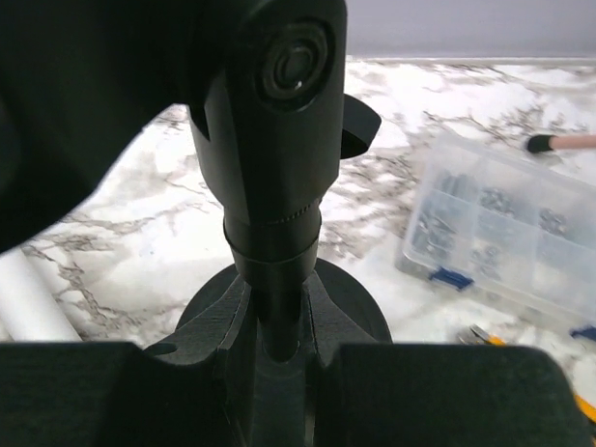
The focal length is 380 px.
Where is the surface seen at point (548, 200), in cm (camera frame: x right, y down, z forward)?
(22.1, -2.0, 33.1)

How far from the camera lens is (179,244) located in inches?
12.46

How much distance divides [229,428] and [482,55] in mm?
550

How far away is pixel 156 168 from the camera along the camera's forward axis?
1.147 ft

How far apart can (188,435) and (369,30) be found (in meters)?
0.48

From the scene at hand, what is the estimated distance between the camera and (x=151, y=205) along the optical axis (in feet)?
1.09

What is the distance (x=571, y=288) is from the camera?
11.37 inches

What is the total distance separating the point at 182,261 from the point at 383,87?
0.966 feet

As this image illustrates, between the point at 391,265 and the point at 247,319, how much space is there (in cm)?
25.3

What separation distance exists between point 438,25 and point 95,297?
1.517ft

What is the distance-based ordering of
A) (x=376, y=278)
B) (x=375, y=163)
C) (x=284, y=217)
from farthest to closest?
1. (x=375, y=163)
2. (x=376, y=278)
3. (x=284, y=217)

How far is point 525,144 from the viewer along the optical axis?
0.41 metres

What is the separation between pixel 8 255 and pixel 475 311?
366mm

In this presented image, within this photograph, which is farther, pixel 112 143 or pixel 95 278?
pixel 95 278

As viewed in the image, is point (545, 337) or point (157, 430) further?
point (545, 337)

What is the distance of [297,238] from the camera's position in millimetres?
87

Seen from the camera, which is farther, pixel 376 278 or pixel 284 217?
pixel 376 278

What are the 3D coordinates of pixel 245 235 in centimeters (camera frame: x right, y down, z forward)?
(-1.1, 0.3, 8.3)

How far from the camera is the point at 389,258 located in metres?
0.33

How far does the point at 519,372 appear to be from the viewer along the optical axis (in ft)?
0.11

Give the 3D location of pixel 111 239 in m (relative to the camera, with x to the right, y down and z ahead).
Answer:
(-0.155, 0.014, 0.312)

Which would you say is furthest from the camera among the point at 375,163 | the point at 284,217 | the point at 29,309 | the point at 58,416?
the point at 375,163

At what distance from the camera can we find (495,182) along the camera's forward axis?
334 mm
